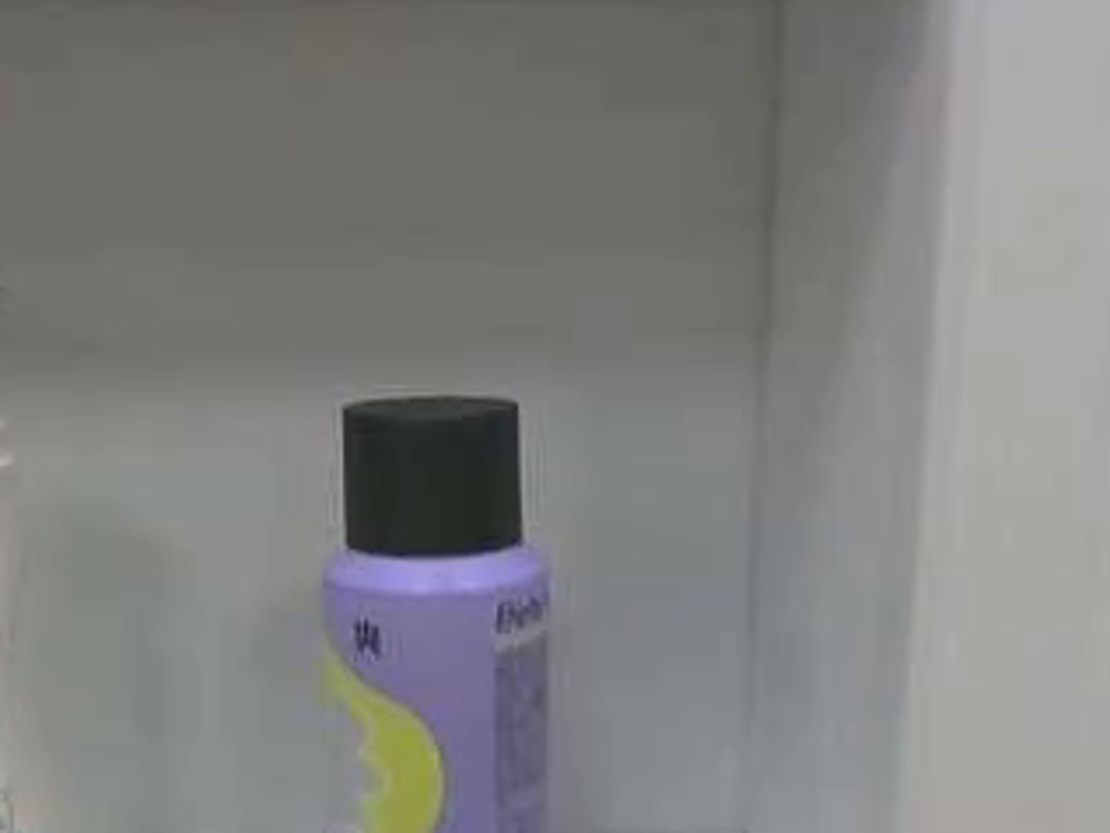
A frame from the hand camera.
Input: Tell me the distance between the camera and the purple bottle.
A) 0.057 metres
B) 0.262 metres
C) 0.122 metres
Output: B
Input: What's the black cap at <432, 470>'s width?
A) 0.033 metres
B) 0.017 metres
Output: A
Input: What's the distance to the black cap at <432, 470> from the camera position?
A) 0.263 metres
B) 0.141 metres
C) 0.076 metres
D) 0.041 metres
Output: A
